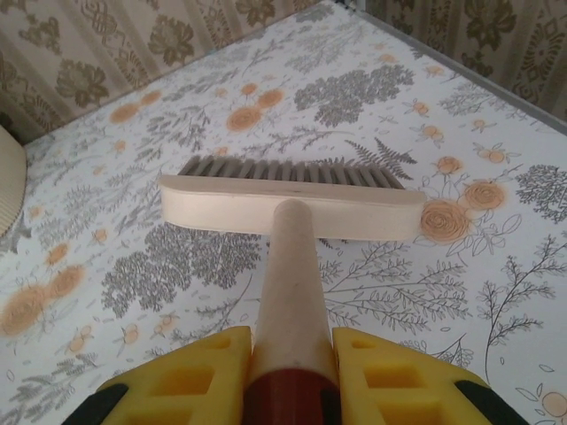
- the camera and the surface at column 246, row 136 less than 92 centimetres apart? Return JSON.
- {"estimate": true}
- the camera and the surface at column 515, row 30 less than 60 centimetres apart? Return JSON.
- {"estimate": true}
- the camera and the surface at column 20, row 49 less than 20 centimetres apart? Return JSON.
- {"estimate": false}
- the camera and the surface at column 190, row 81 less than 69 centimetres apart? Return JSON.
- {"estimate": true}
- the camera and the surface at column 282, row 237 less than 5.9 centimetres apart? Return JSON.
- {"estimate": false}
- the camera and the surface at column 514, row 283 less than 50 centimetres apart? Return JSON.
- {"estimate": true}
